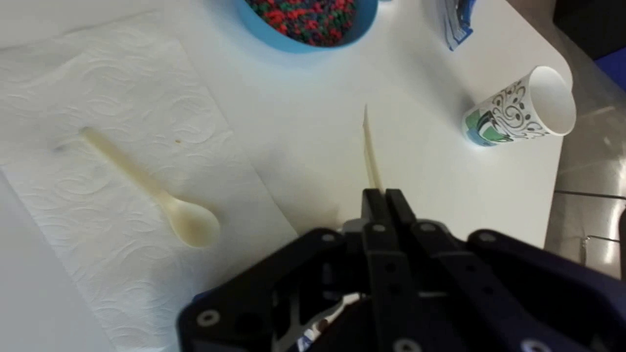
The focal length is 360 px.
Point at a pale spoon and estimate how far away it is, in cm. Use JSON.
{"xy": [190, 222], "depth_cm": 32.8}
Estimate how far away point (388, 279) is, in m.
0.093
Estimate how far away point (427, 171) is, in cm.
47.3
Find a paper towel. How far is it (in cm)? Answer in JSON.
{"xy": [98, 88], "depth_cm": 32.2}
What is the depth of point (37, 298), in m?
0.277
